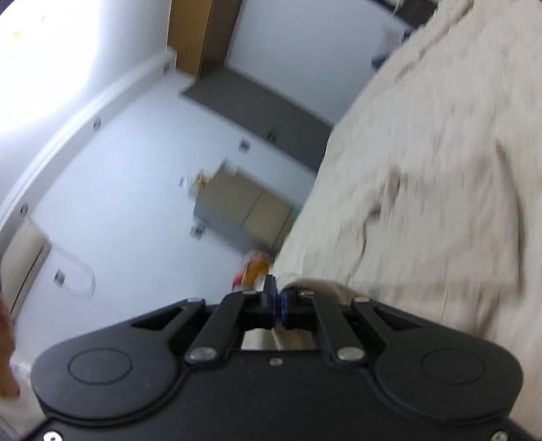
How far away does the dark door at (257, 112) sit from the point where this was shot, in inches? 107.6
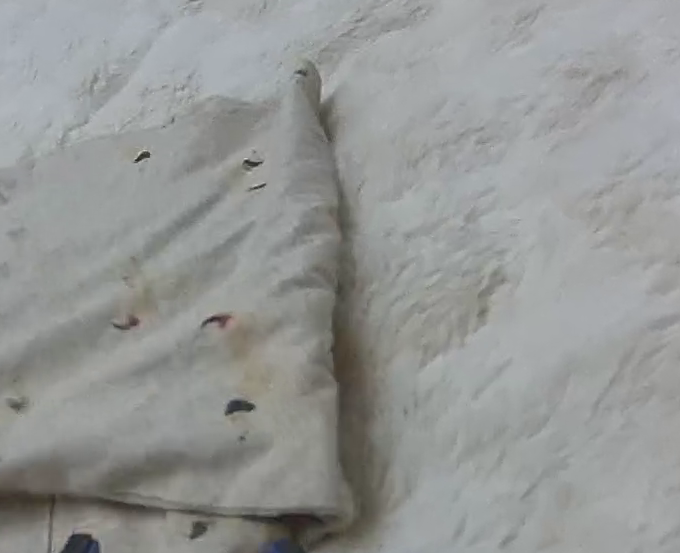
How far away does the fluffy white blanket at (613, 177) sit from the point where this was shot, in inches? 8.7
